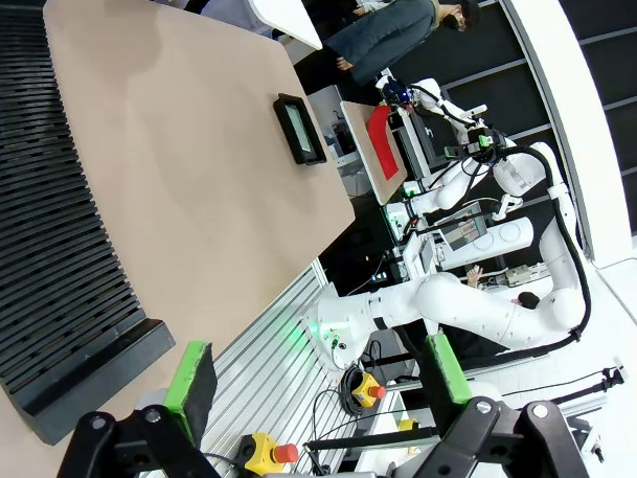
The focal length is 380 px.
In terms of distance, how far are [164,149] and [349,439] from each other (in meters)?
0.659

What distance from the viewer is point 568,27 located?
337.3 centimetres

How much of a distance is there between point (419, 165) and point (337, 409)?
13.121 ft

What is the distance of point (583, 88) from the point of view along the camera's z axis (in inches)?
139.77

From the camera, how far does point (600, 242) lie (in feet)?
12.834

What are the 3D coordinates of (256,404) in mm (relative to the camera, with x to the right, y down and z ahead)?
(-129, 343, 730)

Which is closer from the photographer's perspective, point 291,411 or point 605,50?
point 291,411

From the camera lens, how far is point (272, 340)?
85.2cm

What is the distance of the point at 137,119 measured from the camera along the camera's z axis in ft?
1.529

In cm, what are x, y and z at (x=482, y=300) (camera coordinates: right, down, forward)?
(39.6, 14.8, 84.7)

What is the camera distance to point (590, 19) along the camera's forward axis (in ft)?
10.561

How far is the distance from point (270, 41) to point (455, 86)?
397.7 centimetres

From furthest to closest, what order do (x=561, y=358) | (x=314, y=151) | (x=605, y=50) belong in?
(x=605, y=50) > (x=561, y=358) > (x=314, y=151)

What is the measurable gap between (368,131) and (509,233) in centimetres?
273.6

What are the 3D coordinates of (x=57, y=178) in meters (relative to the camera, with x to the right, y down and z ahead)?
(-0.263, -0.061, 0.314)

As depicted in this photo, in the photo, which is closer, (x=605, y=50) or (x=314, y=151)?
(x=314, y=151)

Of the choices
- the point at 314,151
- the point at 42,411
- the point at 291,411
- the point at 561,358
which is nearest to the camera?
the point at 42,411

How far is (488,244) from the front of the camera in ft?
13.684

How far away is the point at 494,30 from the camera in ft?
12.584

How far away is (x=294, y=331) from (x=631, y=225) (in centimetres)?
507.2

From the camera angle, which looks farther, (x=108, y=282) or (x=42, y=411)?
(x=108, y=282)

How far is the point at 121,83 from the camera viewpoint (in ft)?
1.483

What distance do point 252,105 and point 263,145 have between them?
10.0cm
